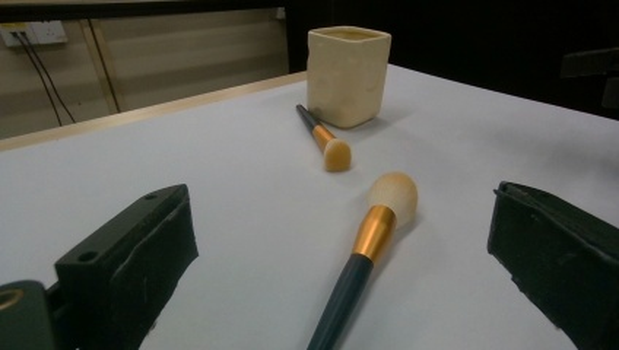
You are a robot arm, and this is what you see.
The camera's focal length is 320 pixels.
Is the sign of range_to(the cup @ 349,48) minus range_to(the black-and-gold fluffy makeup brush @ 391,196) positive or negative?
Positive.
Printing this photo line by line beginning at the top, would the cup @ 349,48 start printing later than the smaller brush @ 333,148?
No.
